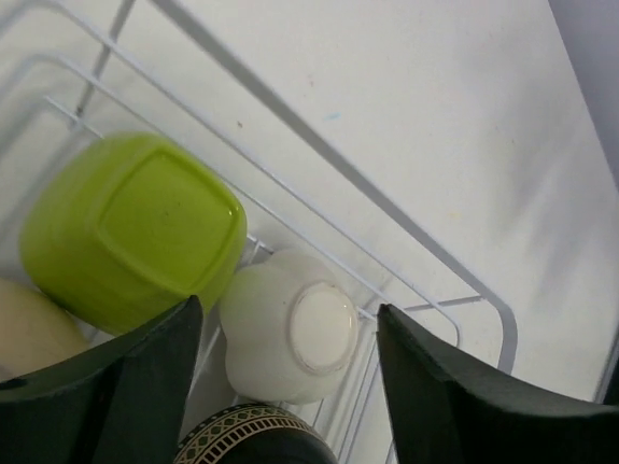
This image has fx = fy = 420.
[request] is the lime-green bowl at (x=136, y=230) over 0.2 meters wide
Answer yes or no.
[reply] No
[request] Which is farther from the spot the photo was taken from, the rack at (x=336, y=417) or the dark bowl at (x=253, y=462)?
[reply] The rack
[request] How far away does the lime-green bowl at (x=136, y=230) sit from the point where this was shot?
[reply] ~0.18 meters
